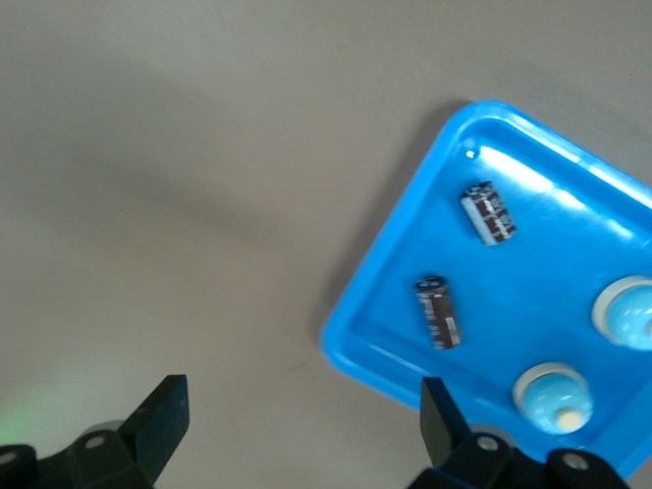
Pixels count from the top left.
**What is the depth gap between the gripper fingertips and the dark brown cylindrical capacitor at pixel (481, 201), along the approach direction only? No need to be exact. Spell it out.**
Fifteen centimetres

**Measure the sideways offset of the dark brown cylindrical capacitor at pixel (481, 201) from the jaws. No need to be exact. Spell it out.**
Thirteen centimetres to the right

